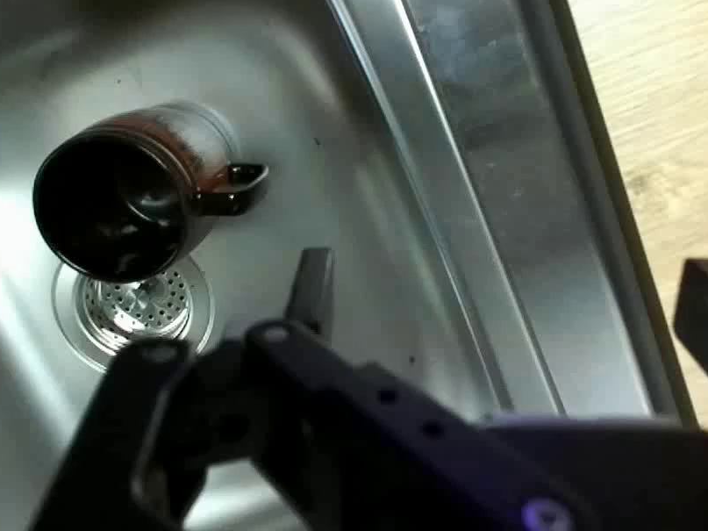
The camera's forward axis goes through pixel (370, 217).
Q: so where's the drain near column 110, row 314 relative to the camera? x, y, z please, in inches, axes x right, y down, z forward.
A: (-7.7, 2.9, 19.0)
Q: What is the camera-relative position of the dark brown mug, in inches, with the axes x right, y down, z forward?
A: (-6.4, -0.9, 17.7)
